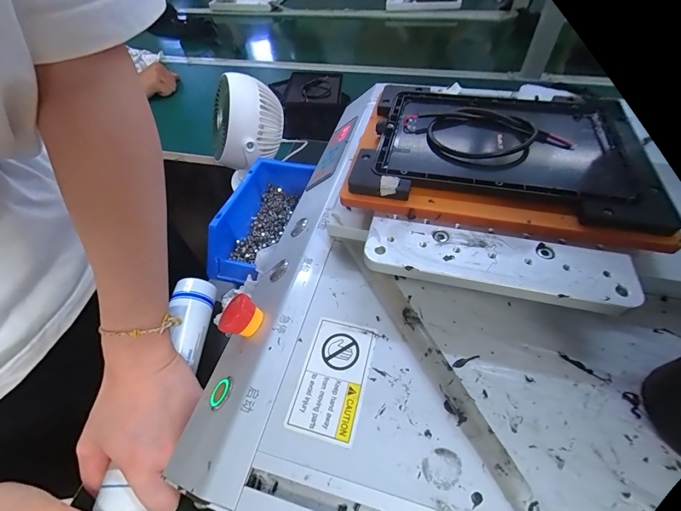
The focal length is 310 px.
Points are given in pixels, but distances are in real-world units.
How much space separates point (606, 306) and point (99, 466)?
380 millimetres

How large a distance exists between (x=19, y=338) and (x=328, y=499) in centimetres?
29.1

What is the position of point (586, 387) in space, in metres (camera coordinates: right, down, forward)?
(0.137, 0.074, 0.175)

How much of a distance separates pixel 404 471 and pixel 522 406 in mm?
74

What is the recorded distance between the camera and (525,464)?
0.155 meters

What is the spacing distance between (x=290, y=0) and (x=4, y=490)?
1876mm

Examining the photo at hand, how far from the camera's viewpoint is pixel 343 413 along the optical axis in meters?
0.173

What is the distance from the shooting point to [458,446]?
16.1cm

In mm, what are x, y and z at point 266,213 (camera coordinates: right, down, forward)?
(-109, -62, 460)

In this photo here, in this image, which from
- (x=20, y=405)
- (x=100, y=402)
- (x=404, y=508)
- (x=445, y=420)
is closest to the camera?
(x=404, y=508)

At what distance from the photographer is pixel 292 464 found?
6.30 inches

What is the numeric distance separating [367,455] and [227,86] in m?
0.503

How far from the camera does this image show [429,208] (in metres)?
0.198

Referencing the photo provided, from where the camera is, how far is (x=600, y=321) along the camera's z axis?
0.643ft

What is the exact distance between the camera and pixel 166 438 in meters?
0.255

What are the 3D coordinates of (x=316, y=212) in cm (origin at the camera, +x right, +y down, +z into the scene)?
(-2.2, -3.8, 27.8)

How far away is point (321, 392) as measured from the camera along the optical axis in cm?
18.1

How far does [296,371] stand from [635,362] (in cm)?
19.8

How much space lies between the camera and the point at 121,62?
0.199m

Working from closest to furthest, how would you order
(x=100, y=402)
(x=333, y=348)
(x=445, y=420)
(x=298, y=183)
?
(x=445, y=420) → (x=333, y=348) → (x=100, y=402) → (x=298, y=183)

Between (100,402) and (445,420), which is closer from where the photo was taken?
(445,420)

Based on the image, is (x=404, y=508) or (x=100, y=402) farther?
(x=100, y=402)

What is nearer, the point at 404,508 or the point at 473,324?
the point at 404,508
